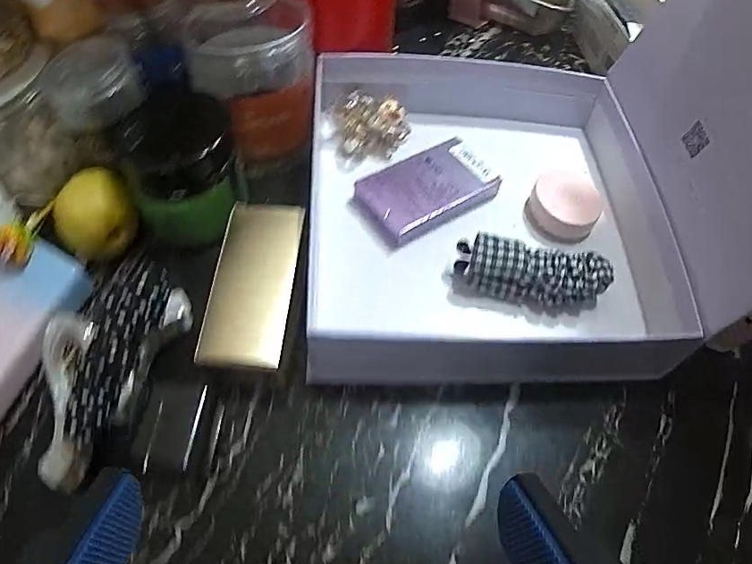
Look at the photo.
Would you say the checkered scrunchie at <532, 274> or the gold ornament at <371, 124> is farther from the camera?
The gold ornament.
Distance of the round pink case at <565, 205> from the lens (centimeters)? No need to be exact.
33 cm.
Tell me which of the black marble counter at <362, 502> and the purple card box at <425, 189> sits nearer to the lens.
The black marble counter.
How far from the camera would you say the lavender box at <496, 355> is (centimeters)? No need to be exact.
27 cm.
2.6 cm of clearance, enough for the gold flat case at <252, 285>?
No.
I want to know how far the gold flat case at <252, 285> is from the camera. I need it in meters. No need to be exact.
0.29 m.
